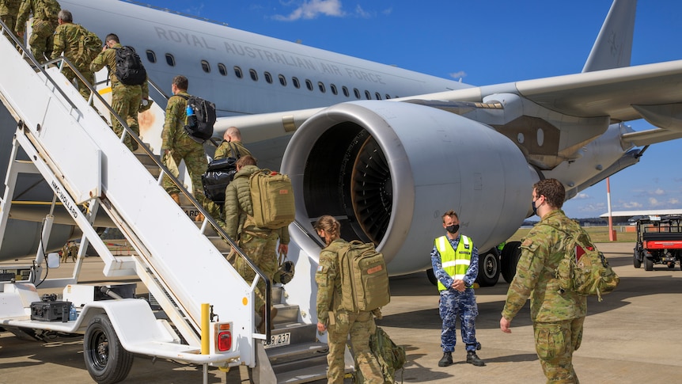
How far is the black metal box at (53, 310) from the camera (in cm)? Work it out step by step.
Edge pixels: (30, 309), (70, 310)
True size ≈ 33.7 cm
Apparent size = sqrt((70 - 30)^2 + (310 - 309)^2) = 40 px
Focal length ≈ 680 px
Distance from the camera = focal length * true size / apparent size = 680 * 33.7 / 40 = 572.9 cm
